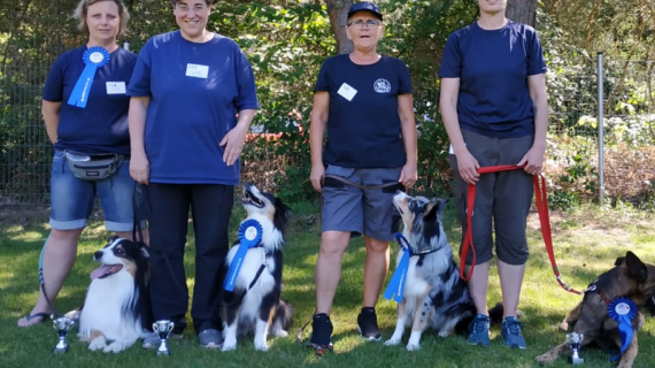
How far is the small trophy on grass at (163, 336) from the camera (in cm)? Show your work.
Endpoints: (163, 319), (163, 355)
True size ≈ 18.2 cm
Size in pixels = 355 - 319 = 36 px
Focal length ≈ 710 px
Distance = focal length × true size / size in pixels = 710 × 18.2 / 36 = 358.9 cm
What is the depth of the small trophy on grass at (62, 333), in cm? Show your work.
Endpoints: (63, 316), (64, 353)
True size ≈ 19.0 cm
Size in pixels = √((64 - 63)² + (353 - 316)²) = 37 px
Distance = focal length × true size / size in pixels = 710 × 19.0 / 37 = 364.6 cm
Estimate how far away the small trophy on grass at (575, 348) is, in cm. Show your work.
Endpoints: (574, 332), (575, 364)
True size ≈ 16.5 cm
Size in pixels = √((575 - 574)² + (364 - 332)²) = 32 px
Distance = focal length × true size / size in pixels = 710 × 16.5 / 32 = 366.1 cm
